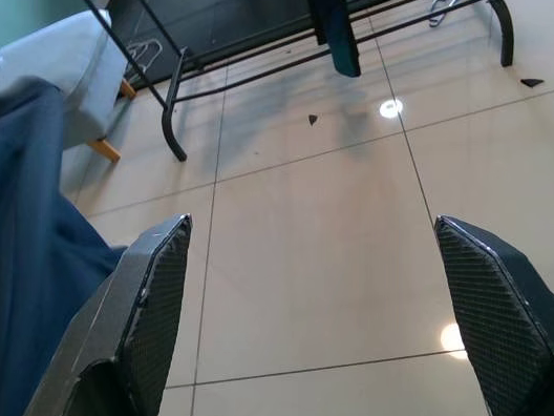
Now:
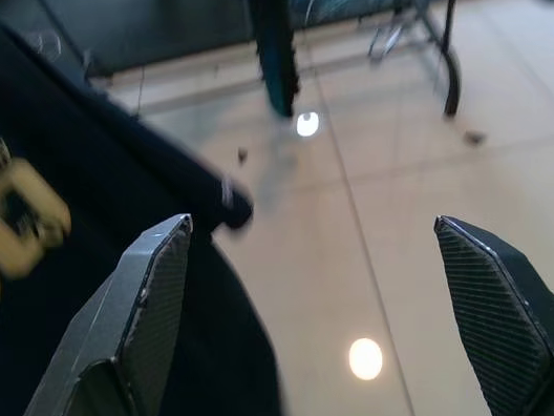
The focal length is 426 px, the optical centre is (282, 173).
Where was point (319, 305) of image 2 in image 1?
[380, 232]
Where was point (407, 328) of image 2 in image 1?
hidden
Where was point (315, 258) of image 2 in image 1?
[376, 195]
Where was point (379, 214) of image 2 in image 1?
[435, 156]
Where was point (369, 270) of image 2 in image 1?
[425, 202]
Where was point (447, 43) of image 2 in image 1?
out of view
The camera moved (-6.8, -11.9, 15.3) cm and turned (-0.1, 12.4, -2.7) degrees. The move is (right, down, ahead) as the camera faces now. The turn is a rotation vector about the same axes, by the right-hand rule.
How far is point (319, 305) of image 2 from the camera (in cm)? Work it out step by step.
Match in image 1: (380, 232)
Lens distortion: small
Without the rotation = (380, 232) rotated by (0.1, -12.4, 2.7) degrees = (283, 232)
Parallax in y = 232 − 305 = -73 px
Pixels from centre = 232 − 173 = 59 px
Depth = (focal length × move down − pixels from centre × move ahead) / parallax = (426 × (-11.9) − 59 × 15.3) / (-73) = (-5069.4 − 902.7) / (-73) = -5972.1 / (-73) = 81.8 cm
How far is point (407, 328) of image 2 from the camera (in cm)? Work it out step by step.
Match in image 1: hidden, so can't triangulate
Estimated depth ≈ 77.9 cm
